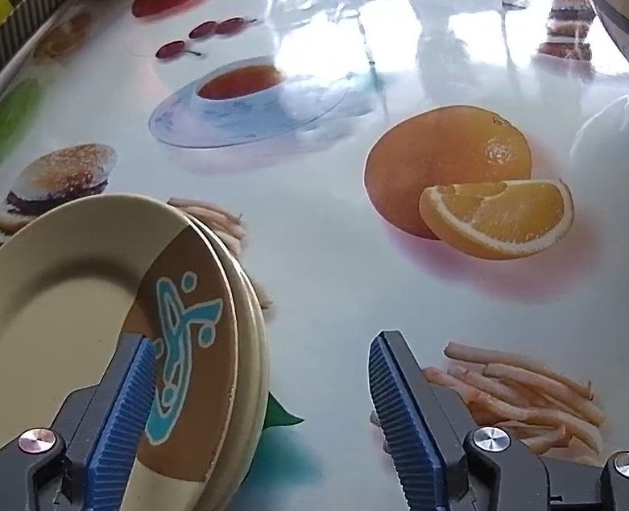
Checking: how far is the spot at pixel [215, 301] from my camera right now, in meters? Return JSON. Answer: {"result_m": 0.138}
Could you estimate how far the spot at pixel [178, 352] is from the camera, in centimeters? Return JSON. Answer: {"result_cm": 13.8}
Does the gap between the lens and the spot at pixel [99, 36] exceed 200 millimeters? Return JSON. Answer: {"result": true}
